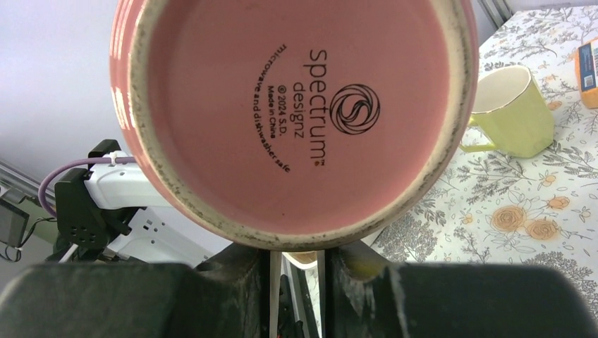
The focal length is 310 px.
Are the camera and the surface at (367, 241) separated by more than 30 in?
No
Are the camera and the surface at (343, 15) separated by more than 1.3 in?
Yes
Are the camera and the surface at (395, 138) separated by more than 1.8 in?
Yes
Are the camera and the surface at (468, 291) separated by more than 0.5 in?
Yes
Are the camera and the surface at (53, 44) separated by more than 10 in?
Yes
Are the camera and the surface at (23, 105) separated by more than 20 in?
Yes
